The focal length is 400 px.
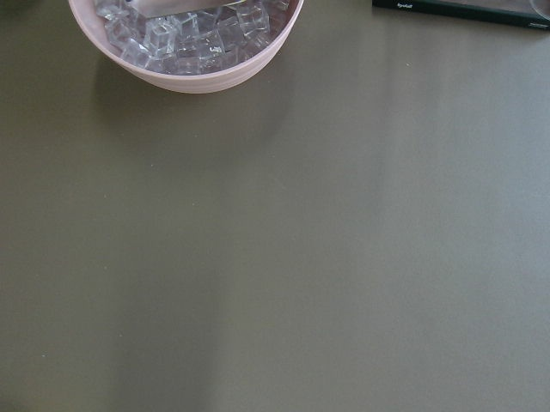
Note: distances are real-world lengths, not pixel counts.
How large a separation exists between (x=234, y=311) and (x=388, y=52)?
1.010 ft

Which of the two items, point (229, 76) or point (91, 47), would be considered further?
point (91, 47)

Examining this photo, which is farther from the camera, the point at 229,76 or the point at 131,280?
the point at 131,280

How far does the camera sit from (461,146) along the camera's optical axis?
40.5 centimetres

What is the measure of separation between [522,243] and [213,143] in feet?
1.053

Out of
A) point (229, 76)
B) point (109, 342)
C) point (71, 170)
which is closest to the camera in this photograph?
point (229, 76)

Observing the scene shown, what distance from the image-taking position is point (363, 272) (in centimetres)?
38.1

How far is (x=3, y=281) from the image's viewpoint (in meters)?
0.370

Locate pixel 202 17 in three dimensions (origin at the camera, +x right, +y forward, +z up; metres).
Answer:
(-0.065, 0.352, 0.166)

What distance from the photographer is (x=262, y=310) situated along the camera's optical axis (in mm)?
372

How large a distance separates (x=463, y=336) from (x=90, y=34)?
417 mm

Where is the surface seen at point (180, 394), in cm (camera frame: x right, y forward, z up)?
(-8.6, 35.8, -17.1)

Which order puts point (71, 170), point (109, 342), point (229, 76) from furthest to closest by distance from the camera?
point (71, 170) → point (109, 342) → point (229, 76)

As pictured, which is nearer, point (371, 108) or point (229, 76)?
point (229, 76)

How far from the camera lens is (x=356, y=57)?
0.417 m

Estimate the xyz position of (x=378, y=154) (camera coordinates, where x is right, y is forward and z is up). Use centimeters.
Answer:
(10.3, 40.1, 5.1)

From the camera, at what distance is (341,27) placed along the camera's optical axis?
0.422 metres

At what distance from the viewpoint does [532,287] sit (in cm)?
38.3

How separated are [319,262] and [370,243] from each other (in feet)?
0.176

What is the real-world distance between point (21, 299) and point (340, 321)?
0.975 ft

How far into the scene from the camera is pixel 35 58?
0.407 metres

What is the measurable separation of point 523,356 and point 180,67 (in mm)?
414

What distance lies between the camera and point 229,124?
0.401 meters
